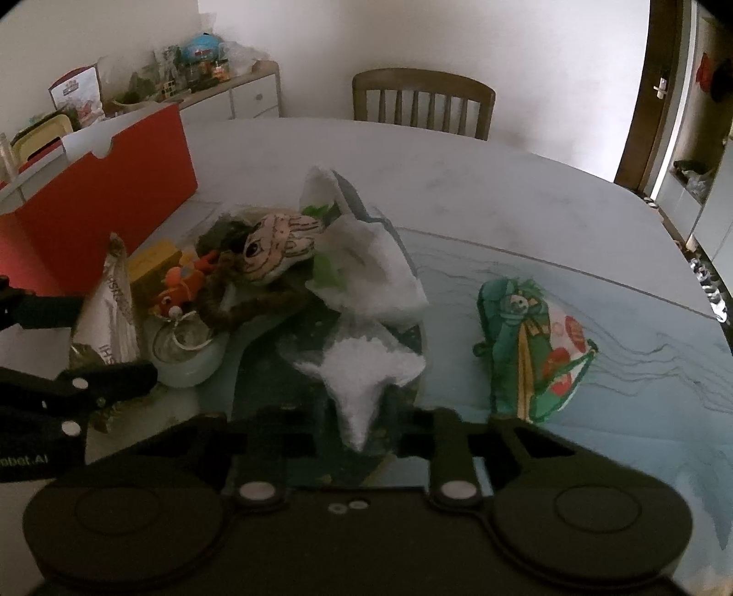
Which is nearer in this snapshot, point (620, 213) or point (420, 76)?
point (620, 213)

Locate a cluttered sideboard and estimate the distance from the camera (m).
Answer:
[220, 88], 0.809 m

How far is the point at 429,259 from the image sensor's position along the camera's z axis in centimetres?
25.1

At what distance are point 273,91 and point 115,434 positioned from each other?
1.261 metres

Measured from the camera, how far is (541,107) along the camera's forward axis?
86.3cm

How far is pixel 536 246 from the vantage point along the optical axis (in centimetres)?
26.5

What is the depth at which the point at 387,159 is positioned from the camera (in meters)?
0.380

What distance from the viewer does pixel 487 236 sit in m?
0.272

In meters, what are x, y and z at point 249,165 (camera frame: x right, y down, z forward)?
(-0.136, -0.183, 0.383)

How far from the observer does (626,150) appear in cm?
187.1

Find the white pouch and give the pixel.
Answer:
(361,367)

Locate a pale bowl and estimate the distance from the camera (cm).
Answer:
(187, 353), 17.2 cm

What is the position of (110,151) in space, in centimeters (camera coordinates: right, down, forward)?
(-21.3, -13.8, 21.1)

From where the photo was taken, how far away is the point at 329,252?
18.7 cm

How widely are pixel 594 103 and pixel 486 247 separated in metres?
1.063

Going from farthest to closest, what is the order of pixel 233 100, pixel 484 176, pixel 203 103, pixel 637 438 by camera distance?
pixel 233 100 > pixel 203 103 > pixel 484 176 > pixel 637 438

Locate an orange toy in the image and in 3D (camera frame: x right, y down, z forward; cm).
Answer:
[183, 284], at (-10.8, -1.7, 19.0)

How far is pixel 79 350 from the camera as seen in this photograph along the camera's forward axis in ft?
0.418

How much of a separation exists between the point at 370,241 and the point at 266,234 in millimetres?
74

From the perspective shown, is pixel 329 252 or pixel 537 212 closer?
pixel 329 252

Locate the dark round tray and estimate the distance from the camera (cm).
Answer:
[283,367], 18.7 cm

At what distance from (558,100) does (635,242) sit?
89.7 cm

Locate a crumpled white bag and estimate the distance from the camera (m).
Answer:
(366, 270), 0.177 m
